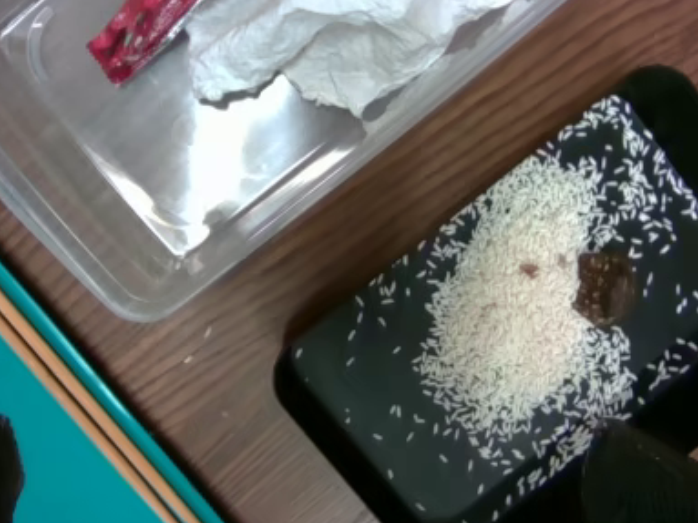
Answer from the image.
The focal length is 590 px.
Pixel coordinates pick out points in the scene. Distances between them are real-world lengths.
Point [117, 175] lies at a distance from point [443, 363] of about 0.22 m.
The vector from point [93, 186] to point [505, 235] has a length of 0.24 m.
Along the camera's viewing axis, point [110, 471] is 0.34 m out.
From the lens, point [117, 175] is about 0.32 m away.
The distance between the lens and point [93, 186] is 0.32 m.
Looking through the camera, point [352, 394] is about 0.35 m away.
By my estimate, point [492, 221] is 0.35 m from the camera.
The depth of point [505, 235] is 0.35 m.
